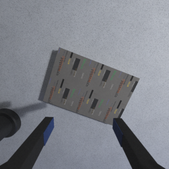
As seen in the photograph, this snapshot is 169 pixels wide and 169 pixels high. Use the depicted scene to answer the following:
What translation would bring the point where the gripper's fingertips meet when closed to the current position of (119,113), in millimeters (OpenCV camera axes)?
(99, 34, 142)

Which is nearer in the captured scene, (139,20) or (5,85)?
(139,20)

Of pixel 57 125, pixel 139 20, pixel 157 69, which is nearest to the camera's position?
pixel 139 20

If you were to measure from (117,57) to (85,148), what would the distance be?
0.993ft

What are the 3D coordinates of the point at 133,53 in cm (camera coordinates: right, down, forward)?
(13.0, -8.3, 24.7)

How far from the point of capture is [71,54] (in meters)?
0.23

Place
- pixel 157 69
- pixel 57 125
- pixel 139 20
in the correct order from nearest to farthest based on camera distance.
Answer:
pixel 139 20, pixel 157 69, pixel 57 125

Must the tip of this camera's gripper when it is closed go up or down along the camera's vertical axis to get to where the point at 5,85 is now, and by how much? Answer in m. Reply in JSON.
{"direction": "up", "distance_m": 0.044}

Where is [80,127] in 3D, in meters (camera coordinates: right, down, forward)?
(-0.013, 0.135, 0.294)

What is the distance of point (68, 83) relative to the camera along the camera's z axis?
0.791 feet

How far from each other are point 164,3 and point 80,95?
30.2 cm

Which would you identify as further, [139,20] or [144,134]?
[144,134]

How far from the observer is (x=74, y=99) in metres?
0.25

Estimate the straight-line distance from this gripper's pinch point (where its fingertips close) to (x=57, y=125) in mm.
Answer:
217

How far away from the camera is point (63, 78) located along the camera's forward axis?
0.24 m

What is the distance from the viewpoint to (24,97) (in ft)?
0.91

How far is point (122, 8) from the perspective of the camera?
0.23 m

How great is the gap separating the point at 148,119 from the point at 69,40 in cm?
32.6

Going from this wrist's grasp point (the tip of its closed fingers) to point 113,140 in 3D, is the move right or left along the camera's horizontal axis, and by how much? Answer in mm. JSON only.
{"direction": "right", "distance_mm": 94}

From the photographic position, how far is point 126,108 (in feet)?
0.91

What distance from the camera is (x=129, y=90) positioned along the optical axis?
24.1 centimetres

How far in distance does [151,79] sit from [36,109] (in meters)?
0.35

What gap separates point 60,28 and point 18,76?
177 mm

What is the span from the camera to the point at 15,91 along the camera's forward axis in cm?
27.5

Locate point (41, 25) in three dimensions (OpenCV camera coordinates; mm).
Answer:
(-110, -150, 239)

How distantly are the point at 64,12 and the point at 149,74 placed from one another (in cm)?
27.6
